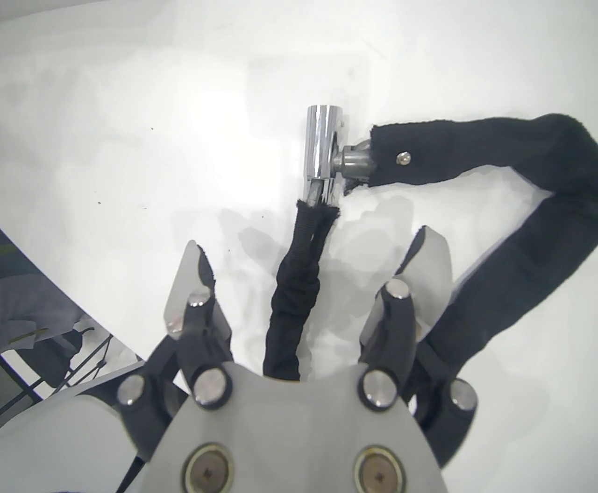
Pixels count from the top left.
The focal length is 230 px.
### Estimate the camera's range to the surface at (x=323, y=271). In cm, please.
14.7 cm.

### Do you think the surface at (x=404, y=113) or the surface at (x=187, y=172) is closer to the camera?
The surface at (x=404, y=113).

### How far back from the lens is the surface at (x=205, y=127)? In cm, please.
13.8 cm.

